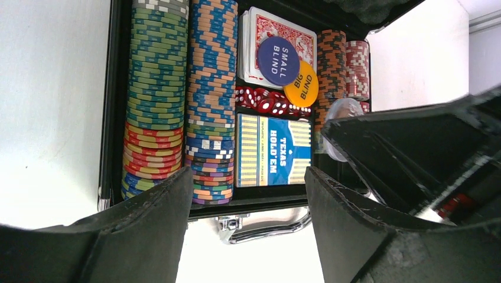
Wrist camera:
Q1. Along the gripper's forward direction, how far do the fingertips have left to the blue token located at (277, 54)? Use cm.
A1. 13.9 cm

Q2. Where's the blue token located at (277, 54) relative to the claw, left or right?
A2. Right

